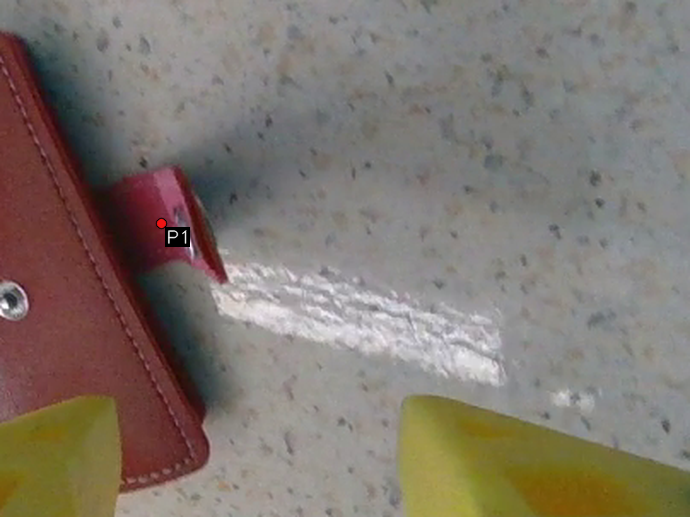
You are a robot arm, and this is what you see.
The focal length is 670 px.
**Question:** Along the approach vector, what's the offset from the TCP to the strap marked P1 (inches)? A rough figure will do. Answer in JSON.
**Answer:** {"estimate_in": 2}

